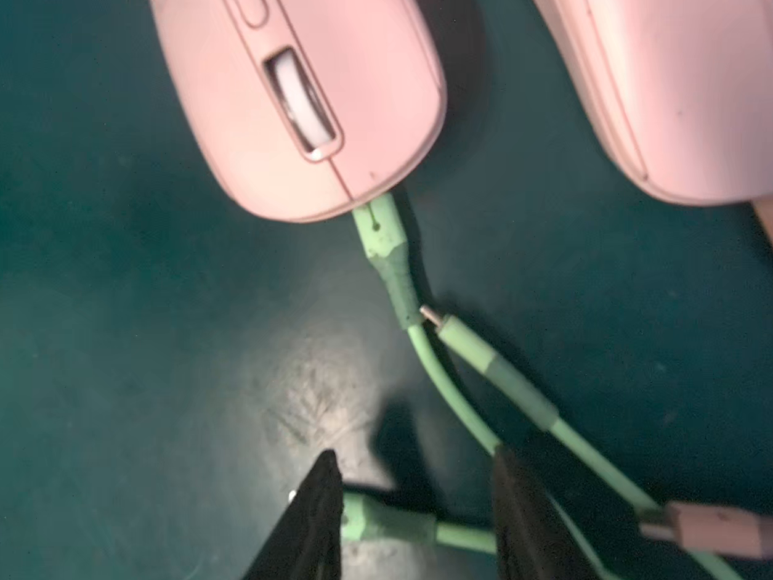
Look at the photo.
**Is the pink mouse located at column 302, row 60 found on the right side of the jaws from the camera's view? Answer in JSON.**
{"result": false}

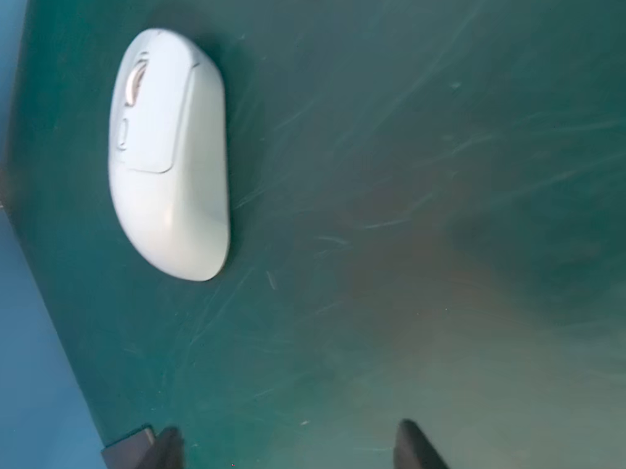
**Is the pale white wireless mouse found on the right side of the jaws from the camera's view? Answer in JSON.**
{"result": false}

